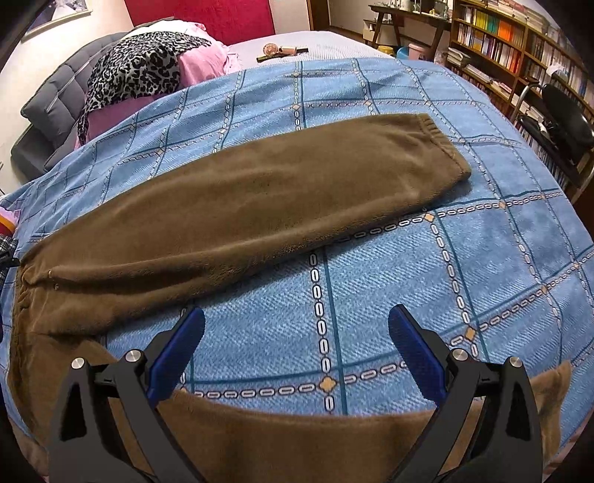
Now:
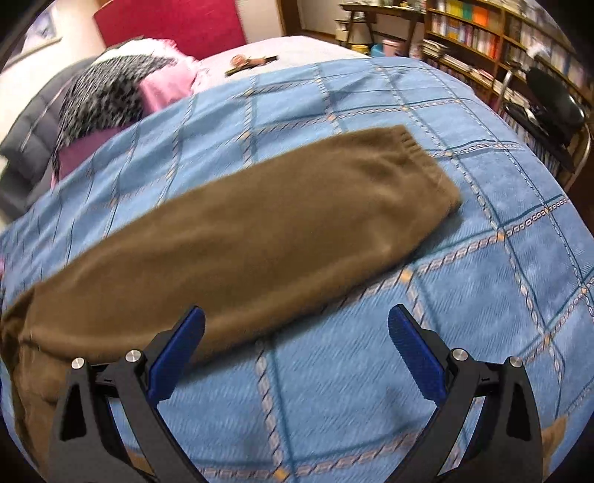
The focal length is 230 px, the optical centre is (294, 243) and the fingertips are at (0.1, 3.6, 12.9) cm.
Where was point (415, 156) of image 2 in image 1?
[436, 137]
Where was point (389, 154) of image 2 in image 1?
[415, 133]
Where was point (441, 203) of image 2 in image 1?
[454, 170]
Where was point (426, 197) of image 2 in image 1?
[443, 164]
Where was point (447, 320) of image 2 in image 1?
[462, 253]
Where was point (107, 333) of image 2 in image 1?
[149, 257]
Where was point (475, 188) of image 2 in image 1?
[482, 168]
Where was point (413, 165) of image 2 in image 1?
[434, 142]
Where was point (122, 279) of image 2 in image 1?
[174, 208]
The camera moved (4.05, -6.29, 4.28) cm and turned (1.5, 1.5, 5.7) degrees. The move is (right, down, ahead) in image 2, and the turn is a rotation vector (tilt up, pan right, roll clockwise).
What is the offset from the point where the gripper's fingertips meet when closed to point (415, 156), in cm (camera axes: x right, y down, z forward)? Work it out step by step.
Same point in image 1: (436, 137)
Lens distortion: too large to triangulate
Depth by eye ≈ 21.4 cm
Right of the camera ≈ 13.4 cm
Down from the camera ≈ -9.5 cm
Offset = (right, down, depth) − fingertips = (13.4, -9.5, 21.4) − (0.1, 3.6, 12.9) = (13.3, -13.1, 8.5) cm
If I closed now, would that point be between the fingertips? no
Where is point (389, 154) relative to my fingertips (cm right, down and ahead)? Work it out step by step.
Same point in image 1: (415, 133)
Lens distortion: too large to triangulate
Depth by eye ≈ 22.9 cm
Right of the camera ≈ 10.8 cm
Down from the camera ≈ -10.0 cm
Offset = (right, down, depth) − fingertips = (10.8, -10.0, 22.9) − (0.1, 3.6, 12.9) = (10.7, -13.6, 10.0) cm
If I closed now, would that point be between the fingertips? no
